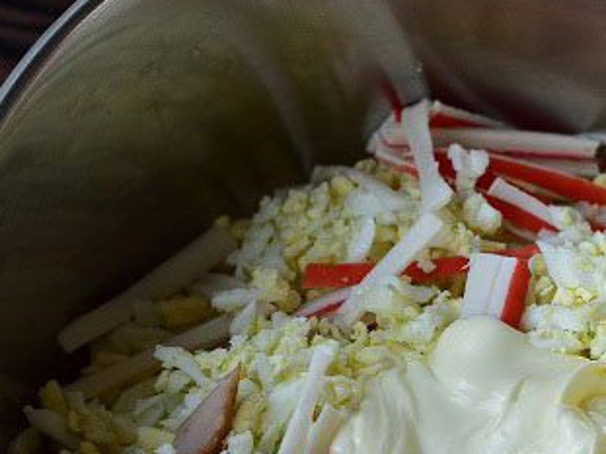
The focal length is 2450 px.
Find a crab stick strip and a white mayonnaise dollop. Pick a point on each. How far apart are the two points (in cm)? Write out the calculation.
Crab stick strip: pixel (412, 271), depth ≈ 48.0 cm
White mayonnaise dollop: pixel (499, 451), depth ≈ 44.1 cm
Offset in the image plane ≈ 3.8 cm
Depth offset = 48.0 - 44.1 = 3.9 cm
Distance = √(offset in the image plane² + depth offset²) = √(3.8² + 3.9²) = 5.4 cm
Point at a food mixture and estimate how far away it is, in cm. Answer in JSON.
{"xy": [536, 437], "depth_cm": 44.0}
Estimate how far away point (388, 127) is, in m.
0.51
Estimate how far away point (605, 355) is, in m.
0.45
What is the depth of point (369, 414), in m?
0.45
